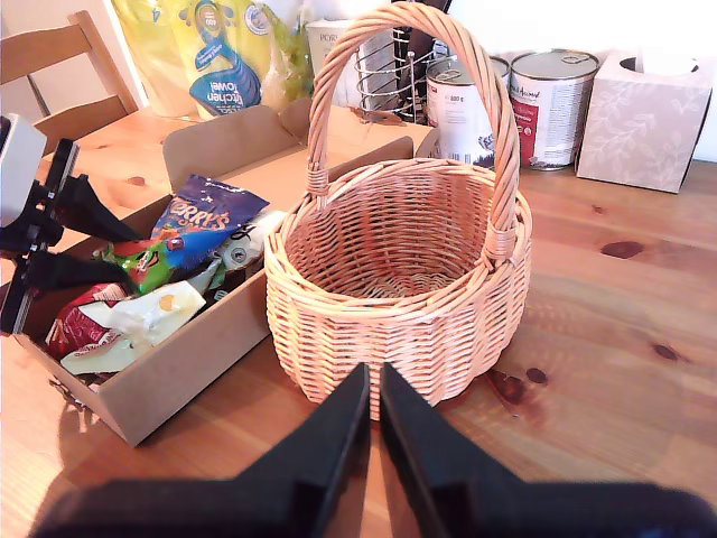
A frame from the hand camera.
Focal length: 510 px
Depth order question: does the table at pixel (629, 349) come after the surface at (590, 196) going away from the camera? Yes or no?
no
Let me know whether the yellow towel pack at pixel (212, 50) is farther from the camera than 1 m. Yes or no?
no
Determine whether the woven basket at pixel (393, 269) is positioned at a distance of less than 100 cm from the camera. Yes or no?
yes
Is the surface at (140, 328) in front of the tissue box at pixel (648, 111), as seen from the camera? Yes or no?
yes
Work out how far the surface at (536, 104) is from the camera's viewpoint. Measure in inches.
23.8 in
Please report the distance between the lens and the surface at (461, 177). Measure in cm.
44.0 cm
